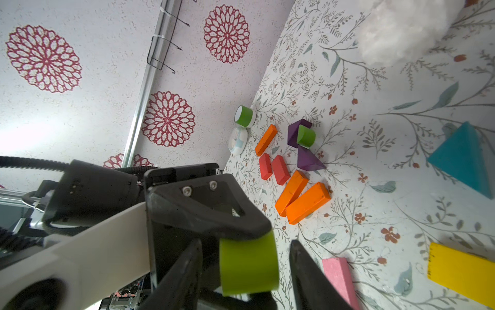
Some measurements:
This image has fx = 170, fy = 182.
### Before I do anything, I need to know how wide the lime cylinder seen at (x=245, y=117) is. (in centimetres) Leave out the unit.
6.9

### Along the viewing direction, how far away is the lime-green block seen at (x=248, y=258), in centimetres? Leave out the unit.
8.5

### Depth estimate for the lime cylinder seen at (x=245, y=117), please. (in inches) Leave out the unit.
23.2

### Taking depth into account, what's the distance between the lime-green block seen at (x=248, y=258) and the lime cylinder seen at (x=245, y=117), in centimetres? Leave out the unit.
52.8

